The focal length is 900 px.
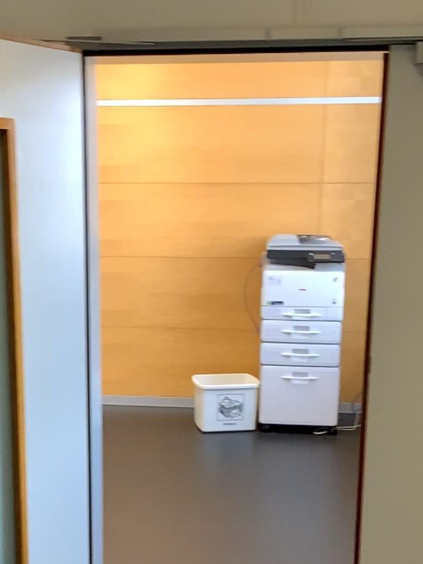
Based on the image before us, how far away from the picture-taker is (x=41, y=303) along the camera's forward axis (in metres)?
2.70

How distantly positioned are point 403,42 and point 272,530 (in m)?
2.33

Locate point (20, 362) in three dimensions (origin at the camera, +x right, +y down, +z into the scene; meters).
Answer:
(-0.56, 0.23, 2.60)

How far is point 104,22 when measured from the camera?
2.81 m

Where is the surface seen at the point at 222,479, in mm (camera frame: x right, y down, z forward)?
(60, 1082, 4857)

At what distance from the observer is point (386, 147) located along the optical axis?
9.30 ft

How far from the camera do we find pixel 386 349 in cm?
290

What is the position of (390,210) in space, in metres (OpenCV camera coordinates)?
(0.55, -0.22, 2.84)

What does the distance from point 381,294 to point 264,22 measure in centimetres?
91

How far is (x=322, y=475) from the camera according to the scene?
16.2ft

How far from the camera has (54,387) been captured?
277 centimetres

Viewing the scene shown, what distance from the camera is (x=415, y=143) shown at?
2.81 metres

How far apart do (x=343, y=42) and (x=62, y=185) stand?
36.9 inches

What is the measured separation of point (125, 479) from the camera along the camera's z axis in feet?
15.7

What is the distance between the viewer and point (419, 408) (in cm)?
291
